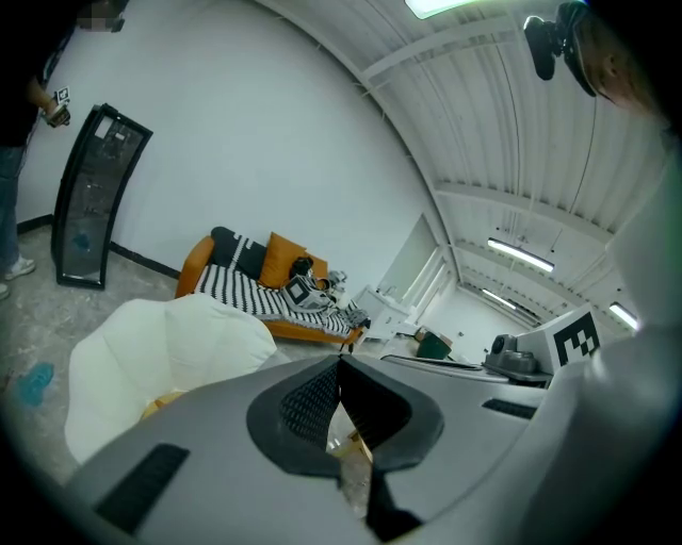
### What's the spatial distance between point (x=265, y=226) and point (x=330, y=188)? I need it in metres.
I'd say 0.78 m.

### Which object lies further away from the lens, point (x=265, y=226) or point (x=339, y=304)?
Point (x=339, y=304) is further.

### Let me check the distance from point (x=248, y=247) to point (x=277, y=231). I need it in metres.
roughly 0.32 m

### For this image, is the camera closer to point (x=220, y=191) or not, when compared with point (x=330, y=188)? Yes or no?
yes

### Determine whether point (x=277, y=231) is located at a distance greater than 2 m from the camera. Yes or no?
no

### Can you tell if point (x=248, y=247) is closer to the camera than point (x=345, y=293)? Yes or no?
yes

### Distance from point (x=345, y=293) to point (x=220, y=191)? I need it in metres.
Just about 1.64 m.

